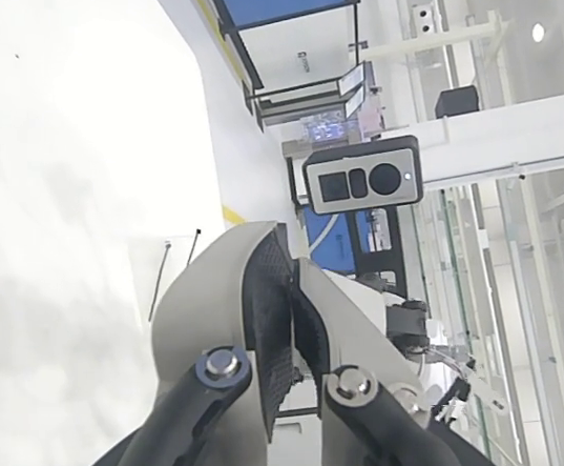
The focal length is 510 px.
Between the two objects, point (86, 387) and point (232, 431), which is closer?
point (232, 431)

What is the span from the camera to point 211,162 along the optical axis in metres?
0.727

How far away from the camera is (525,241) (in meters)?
4.533

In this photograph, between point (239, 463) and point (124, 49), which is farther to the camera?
point (124, 49)

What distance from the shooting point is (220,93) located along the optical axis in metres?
2.925

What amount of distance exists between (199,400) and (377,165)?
200mm

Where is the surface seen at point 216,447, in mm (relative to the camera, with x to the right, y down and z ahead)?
(-12, 41, 88)

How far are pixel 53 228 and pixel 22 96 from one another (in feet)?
0.288

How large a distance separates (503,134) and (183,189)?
3.009 m

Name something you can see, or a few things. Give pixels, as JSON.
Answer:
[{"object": "thin dark strand", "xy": [154, 282]}]

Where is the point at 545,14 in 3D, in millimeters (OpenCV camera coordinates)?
(2202, -1820, 4051)

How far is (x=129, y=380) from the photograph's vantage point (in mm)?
385

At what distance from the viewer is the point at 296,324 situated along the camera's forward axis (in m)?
0.130

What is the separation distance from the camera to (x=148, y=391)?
16.13 inches

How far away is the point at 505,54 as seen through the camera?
14.693 ft

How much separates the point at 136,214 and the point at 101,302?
11.4cm

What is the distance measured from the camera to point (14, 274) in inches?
10.98

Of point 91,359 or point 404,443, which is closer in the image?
point 404,443
